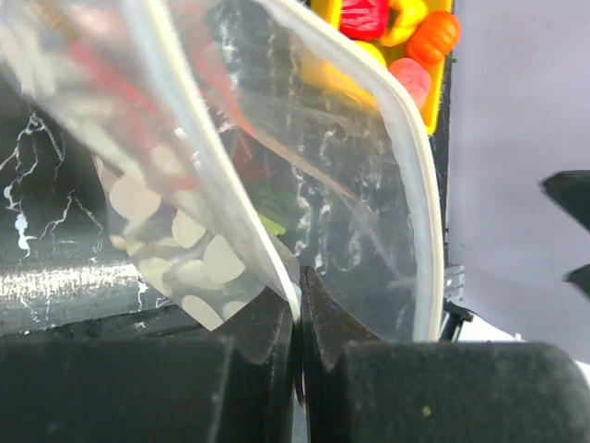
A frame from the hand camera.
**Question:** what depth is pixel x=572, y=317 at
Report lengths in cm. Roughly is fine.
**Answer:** Approximately 67 cm.

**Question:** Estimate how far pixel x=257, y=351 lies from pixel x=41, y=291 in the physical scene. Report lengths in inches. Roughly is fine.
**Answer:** The distance is about 13 in.

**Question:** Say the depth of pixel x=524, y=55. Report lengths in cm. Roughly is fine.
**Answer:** Pixel x=524, y=55 sits about 71 cm away.

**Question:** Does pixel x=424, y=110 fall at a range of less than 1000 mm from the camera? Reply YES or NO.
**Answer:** YES.

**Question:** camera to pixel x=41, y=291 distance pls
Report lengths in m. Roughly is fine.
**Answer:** That's 0.34 m.

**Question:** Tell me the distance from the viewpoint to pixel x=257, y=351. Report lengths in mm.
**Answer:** About 71 mm from the camera.

